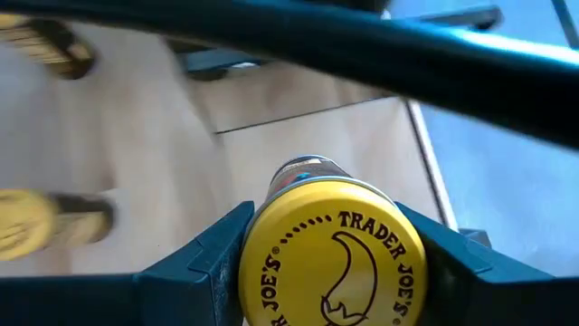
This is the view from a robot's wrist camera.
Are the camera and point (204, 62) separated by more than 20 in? No.
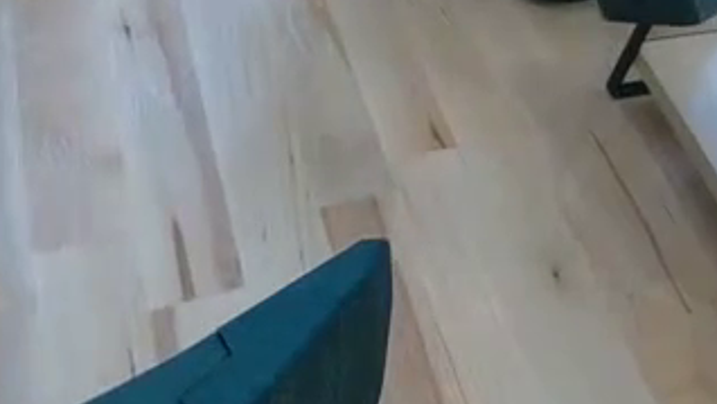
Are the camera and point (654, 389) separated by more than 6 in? Yes.
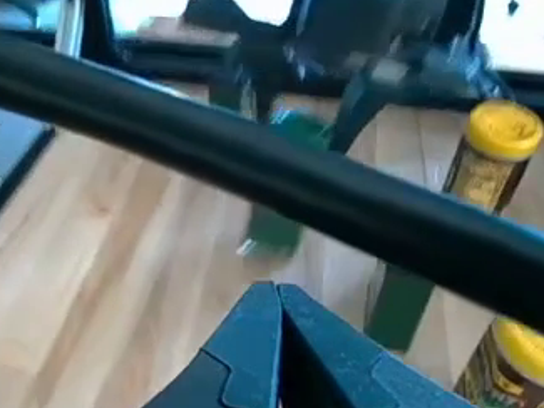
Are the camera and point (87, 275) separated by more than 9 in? Yes.
